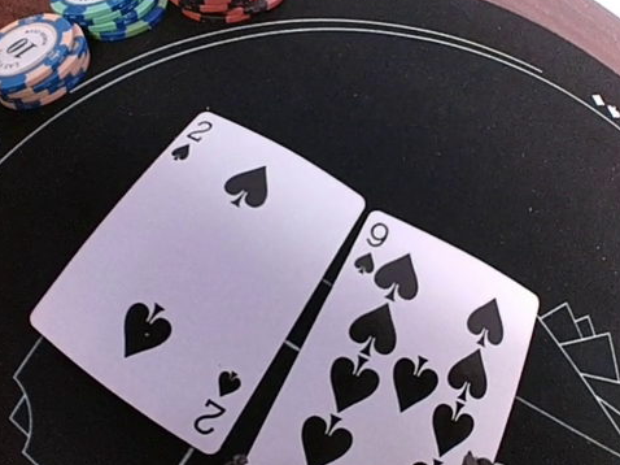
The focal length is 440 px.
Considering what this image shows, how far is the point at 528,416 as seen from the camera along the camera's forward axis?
4.32 inches

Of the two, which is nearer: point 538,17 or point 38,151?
point 38,151

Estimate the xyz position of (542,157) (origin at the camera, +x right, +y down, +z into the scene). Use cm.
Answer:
(9.1, -3.0, 15.5)

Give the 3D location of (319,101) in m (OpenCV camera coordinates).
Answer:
(0.003, -0.045, 0.148)

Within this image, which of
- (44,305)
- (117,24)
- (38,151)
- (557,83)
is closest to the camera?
(44,305)

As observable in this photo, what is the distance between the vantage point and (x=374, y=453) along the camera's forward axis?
0.101 meters

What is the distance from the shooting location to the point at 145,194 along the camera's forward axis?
123 millimetres

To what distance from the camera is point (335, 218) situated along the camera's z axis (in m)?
0.128

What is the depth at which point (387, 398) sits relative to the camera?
4.24 inches

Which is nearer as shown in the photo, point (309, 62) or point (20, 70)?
point (20, 70)

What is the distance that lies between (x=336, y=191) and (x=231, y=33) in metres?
0.081

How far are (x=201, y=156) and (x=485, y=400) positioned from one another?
0.110 metres

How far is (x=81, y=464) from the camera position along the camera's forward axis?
8.9 cm

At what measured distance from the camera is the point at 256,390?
10.4 cm

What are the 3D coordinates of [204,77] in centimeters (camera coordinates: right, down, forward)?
(-3.8, -5.4, 14.6)

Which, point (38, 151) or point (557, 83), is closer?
point (38, 151)

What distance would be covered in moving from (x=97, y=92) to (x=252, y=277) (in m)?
0.088

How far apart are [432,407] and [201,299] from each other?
0.221 ft

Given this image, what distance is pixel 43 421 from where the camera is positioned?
0.302 feet

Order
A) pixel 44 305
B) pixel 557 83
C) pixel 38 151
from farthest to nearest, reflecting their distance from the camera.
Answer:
pixel 557 83 > pixel 38 151 > pixel 44 305

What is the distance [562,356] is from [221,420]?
104 mm

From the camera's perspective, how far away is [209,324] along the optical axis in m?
0.110

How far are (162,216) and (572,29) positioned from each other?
0.821ft
